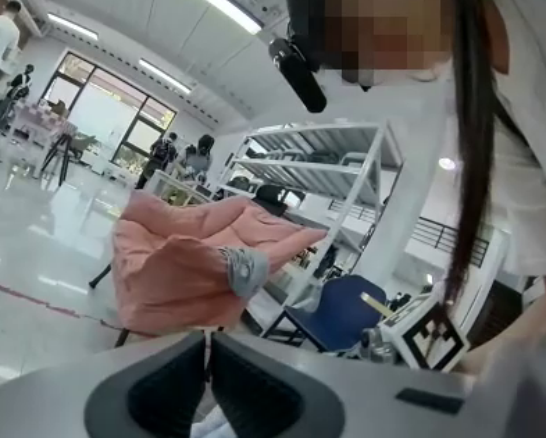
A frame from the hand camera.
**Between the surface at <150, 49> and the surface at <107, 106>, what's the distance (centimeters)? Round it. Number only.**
168

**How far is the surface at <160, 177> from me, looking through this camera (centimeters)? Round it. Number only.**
189

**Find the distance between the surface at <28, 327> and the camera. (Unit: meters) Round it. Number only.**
0.35

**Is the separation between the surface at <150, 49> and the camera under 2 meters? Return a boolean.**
False

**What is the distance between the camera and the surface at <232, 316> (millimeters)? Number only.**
786

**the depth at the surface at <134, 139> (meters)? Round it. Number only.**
3.74

